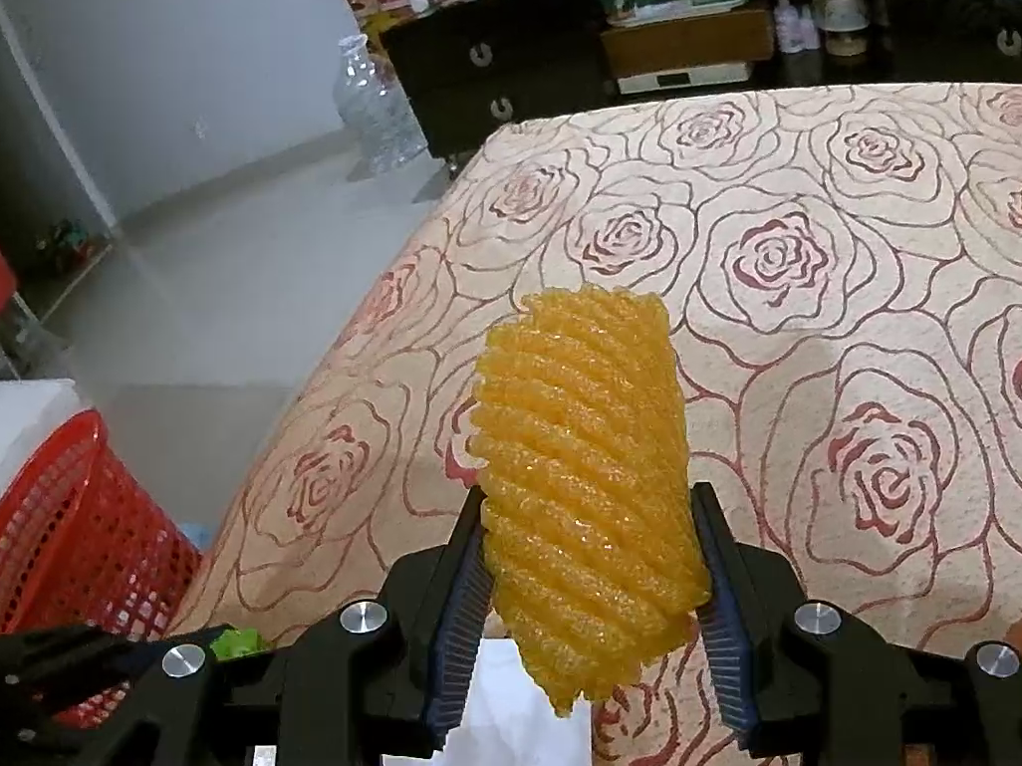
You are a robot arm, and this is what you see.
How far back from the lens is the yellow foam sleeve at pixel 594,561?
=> 98 millimeters
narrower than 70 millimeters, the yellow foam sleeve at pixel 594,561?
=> yes
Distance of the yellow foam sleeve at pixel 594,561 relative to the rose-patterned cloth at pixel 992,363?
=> 216 millimeters
